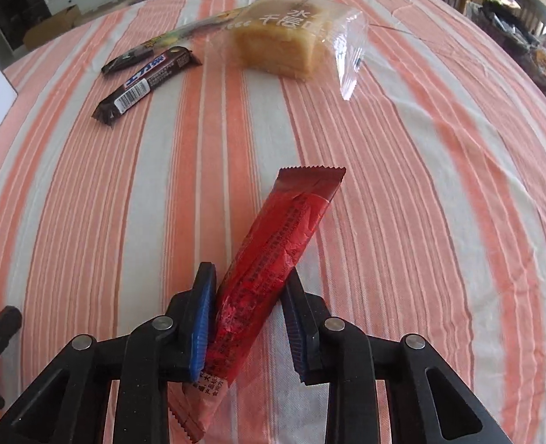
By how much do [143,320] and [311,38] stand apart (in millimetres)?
207

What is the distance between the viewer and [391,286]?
0.126m

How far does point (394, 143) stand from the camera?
0.165 meters

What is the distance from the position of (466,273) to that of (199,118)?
0.202 m

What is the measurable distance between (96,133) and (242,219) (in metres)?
0.149

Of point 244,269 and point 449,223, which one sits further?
point 449,223

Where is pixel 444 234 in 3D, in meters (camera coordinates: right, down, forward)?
(0.101, 0.009, 0.137)

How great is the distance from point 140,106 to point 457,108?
0.273 metres

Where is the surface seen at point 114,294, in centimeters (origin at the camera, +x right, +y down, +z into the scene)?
(-8.5, 4.1, 12.6)

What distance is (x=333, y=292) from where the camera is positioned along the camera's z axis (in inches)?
4.97

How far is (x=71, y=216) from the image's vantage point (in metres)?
0.147

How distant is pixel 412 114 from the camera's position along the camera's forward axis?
0.580ft

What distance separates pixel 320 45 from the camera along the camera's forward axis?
169mm

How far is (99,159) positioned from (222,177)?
10.0cm

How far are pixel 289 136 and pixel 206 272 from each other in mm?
103

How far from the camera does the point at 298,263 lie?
0.437ft

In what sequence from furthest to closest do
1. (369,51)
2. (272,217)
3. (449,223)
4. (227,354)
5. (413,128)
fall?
1. (369,51)
2. (413,128)
3. (449,223)
4. (272,217)
5. (227,354)

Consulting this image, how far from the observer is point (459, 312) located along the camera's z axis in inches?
4.62

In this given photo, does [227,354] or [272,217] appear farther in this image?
[272,217]

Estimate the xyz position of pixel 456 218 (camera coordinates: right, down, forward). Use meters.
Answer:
(0.114, 0.000, 0.140)

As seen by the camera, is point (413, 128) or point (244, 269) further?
point (413, 128)

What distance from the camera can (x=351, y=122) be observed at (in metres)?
0.172

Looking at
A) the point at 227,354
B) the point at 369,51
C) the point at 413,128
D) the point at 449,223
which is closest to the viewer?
the point at 227,354
